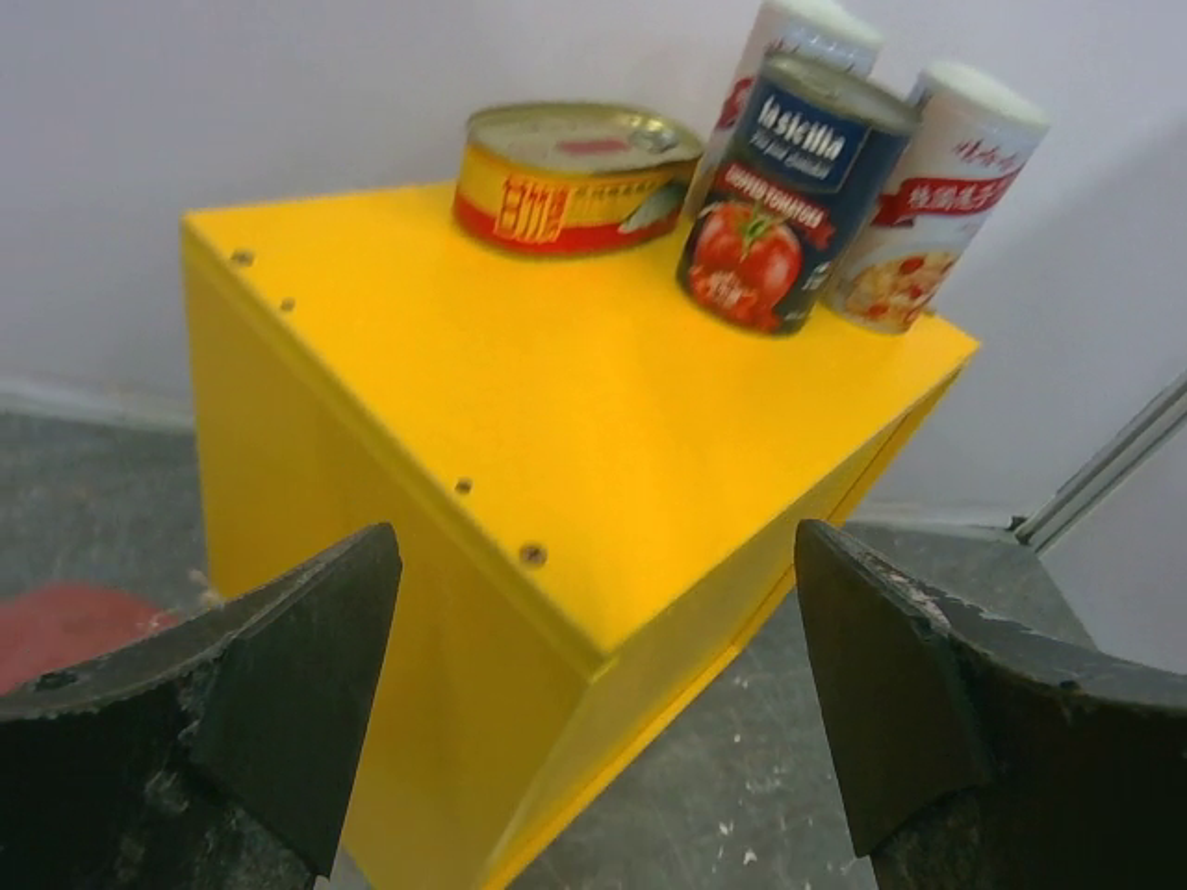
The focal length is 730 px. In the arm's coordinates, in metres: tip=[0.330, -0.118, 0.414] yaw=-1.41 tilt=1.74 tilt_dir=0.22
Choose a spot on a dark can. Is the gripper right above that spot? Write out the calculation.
Dark can: at (818, 143)
Where the gripper would land: (525, 683)
Gap right in the image ~ 0.080 m
Gap up in the image ~ 0.198 m
Image right, in the arm's axes = (cos(yaw), sin(yaw)) = (cos(-1.41), sin(-1.41)) = (0.160, -0.987)
Image up, in the arm's axes = (-sin(yaw), cos(yaw)) = (0.987, 0.160)
Move = gap right * image right + gap up * image up = 0.080 * (0.160, -0.987) + 0.198 * (0.987, 0.160) = (0.208, -0.047) m
Target = tip + move = (0.330, -0.118) + (0.208, -0.047) = (0.538, -0.165) m
Distance to move = sqrt(0.208**2 + (-0.047)**2) = 0.213 m
Lined up (within 0.02 m)? 0.213 >= 0.02, so no
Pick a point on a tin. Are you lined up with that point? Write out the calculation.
Tin: at (562, 177)
Where the gripper would land: (525, 683)
Gap right in the image ~ -0.014 m, ignoring height (the point only appears right of the landing spot because of the viewpoint)
Gap up in the image ~ 0.213 m
Image right, in the arm's axes = (cos(yaw), sin(yaw)) = (cos(-1.41), sin(-1.41)) = (0.160, -0.987)
Image up, in the arm's axes = (-sin(yaw), cos(yaw)) = (0.987, 0.160)
Move = gap right * image right + gap up * image up = -0.014 * (0.160, -0.987) + 0.213 * (0.987, 0.160) = (0.208, 0.048) m
Target = tip + move = (0.330, -0.118) + (0.208, 0.048) = (0.538, -0.070) m
Distance to move = sqrt(0.208**2 + 0.048**2) = 0.213 m
Lined up (within 0.02 m)? 0.213 >= 0.02, so no
